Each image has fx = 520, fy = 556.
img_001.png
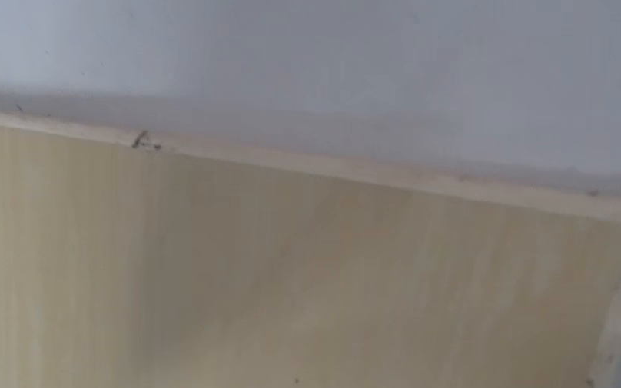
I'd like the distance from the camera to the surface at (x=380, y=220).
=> about 3.6 inches
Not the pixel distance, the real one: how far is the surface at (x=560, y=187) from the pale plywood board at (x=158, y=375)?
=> about 3.3 inches
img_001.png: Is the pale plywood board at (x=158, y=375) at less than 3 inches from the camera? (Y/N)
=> N
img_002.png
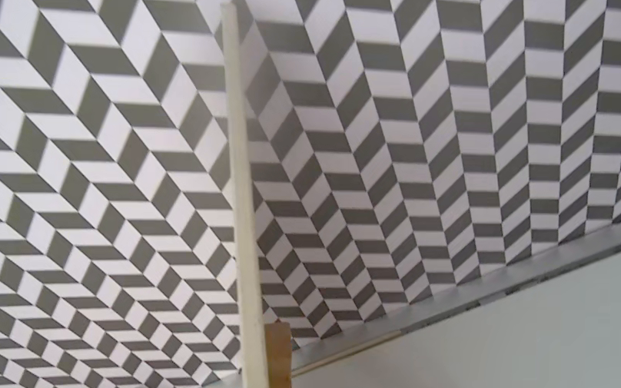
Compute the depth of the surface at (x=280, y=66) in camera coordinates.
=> about 12.9 inches
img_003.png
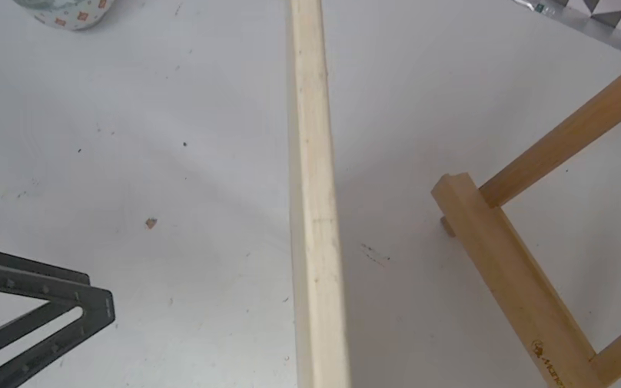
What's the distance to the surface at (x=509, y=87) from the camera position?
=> about 21.3 inches
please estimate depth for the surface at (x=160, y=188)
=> about 18.6 inches
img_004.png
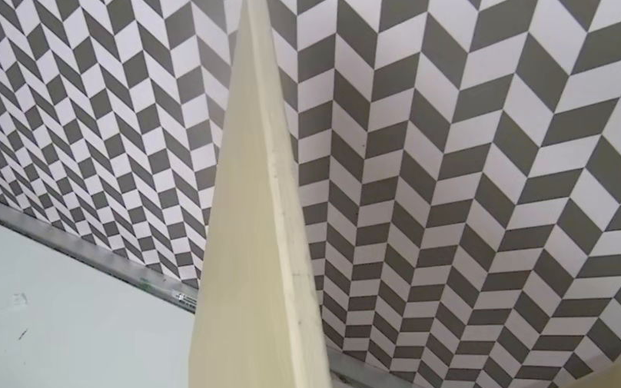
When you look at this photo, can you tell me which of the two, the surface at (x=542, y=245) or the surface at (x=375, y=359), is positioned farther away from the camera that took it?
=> the surface at (x=375, y=359)
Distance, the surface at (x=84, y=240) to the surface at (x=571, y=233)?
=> about 19.6 inches
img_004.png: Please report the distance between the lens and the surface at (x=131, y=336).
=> about 20.0 inches
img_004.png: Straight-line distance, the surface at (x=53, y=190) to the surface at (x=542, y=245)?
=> about 18.7 inches
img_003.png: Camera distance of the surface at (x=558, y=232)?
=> about 18.3 inches
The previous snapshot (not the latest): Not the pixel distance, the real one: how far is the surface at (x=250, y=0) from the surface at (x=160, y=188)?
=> about 8.9 inches
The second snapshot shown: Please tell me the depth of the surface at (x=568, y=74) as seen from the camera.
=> about 15.5 inches
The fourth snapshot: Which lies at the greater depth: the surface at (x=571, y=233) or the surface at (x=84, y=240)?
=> the surface at (x=84, y=240)
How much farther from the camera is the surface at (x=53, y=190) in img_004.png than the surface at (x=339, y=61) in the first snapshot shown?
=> 17.8 inches
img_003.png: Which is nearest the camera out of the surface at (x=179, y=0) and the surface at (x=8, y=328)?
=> the surface at (x=8, y=328)
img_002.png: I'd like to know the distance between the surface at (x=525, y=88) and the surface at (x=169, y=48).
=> about 9.4 inches
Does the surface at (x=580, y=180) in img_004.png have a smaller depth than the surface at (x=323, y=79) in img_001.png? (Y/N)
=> N
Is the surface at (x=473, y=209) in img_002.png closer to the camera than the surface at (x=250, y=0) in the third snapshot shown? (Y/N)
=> Y
